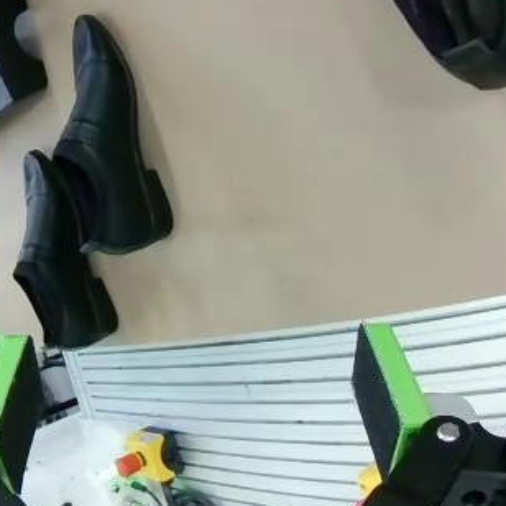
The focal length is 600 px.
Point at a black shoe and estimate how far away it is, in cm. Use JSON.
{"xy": [119, 194], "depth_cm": 59.9}
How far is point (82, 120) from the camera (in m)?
0.61
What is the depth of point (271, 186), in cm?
53.9
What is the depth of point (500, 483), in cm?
8.3
